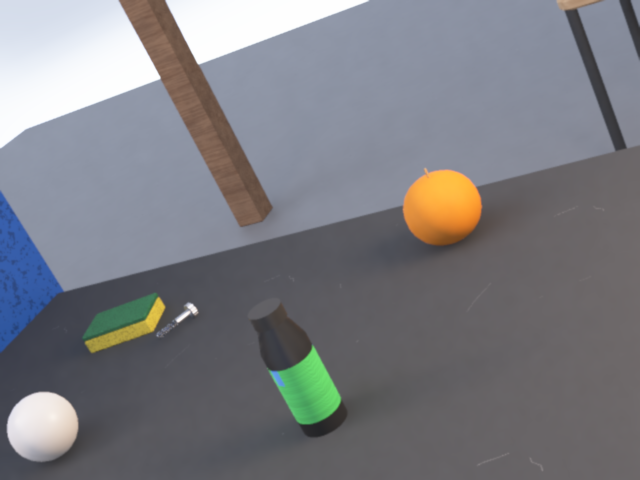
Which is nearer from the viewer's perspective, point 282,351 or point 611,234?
point 282,351

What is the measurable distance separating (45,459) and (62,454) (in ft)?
0.060

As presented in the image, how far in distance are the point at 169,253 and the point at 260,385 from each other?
98.24 inches

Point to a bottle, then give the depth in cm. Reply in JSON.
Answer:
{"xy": [297, 370], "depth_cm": 83.8}

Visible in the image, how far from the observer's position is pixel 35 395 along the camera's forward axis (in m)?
1.030

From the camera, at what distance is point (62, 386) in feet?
3.934

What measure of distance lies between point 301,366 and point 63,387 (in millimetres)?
463

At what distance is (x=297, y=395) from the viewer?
0.847m

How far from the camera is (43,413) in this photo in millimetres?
1011

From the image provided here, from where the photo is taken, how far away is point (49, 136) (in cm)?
637.9

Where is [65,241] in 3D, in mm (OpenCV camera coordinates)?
(-1032, 6, 4133)

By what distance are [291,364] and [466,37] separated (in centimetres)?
349.8

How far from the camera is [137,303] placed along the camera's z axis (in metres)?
1.257

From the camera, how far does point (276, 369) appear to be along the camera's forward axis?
840 mm

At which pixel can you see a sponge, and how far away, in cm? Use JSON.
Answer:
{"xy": [124, 323], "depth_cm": 121.9}

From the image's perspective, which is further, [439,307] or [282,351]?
[439,307]

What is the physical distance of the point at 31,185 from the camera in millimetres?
5352

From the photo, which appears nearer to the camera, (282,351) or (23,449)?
(282,351)

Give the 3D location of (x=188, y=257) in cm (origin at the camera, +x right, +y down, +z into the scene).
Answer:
(-42.9, 5.7, 332.4)
